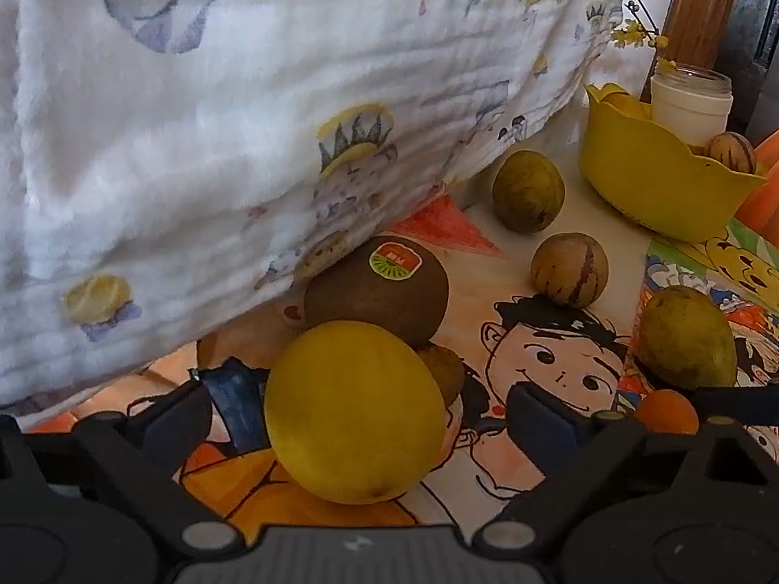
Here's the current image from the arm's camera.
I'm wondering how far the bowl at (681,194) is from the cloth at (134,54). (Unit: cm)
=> 43.7
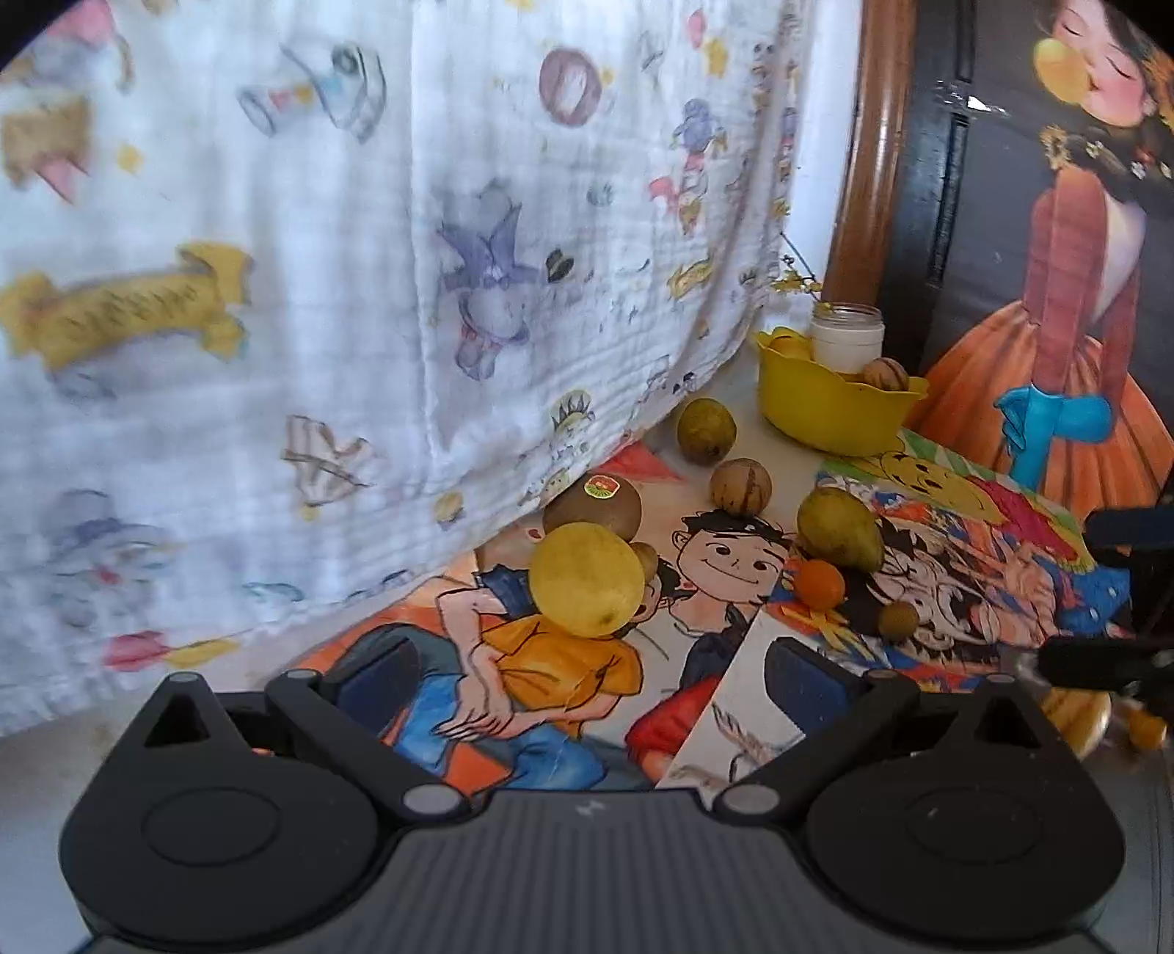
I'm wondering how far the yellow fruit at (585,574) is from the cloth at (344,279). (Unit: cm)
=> 16.8
